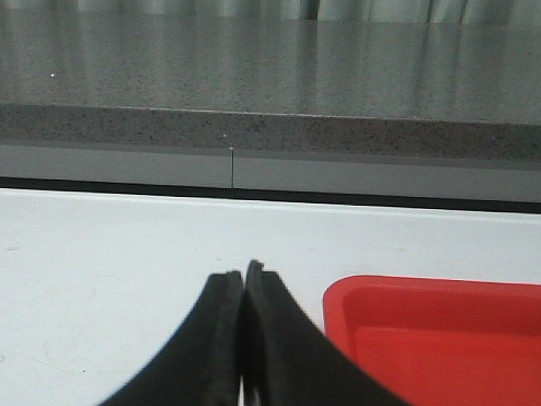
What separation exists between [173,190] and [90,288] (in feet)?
0.59

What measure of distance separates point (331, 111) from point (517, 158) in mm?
185

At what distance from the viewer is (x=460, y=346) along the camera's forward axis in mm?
385

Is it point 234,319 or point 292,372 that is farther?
point 234,319

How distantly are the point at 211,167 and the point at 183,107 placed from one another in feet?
0.23

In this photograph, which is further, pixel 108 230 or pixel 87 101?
pixel 87 101

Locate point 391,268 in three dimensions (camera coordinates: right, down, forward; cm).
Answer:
(10.3, 5.6, 47.0)

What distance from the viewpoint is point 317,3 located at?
1089mm

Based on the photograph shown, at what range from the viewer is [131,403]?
70 mm

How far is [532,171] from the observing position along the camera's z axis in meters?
0.55

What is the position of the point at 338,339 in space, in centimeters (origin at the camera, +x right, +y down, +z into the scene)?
(4.3, 8.6, 34.6)

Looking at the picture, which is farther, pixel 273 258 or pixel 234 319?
pixel 273 258

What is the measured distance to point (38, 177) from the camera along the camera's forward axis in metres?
0.57

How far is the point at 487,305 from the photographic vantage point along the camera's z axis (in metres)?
0.39

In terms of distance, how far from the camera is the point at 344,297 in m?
0.38

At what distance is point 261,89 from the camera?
0.60 m

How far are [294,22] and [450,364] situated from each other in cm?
81.4

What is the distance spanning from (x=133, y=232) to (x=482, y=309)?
303mm

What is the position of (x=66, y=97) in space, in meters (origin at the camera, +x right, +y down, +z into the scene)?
(-0.212, -0.109, 0.545)

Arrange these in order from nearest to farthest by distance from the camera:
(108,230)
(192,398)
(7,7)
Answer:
(192,398) < (108,230) < (7,7)

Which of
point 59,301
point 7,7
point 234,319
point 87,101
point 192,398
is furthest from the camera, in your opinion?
point 7,7

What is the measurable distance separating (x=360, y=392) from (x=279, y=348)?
0.67 inches

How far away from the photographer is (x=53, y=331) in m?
0.38
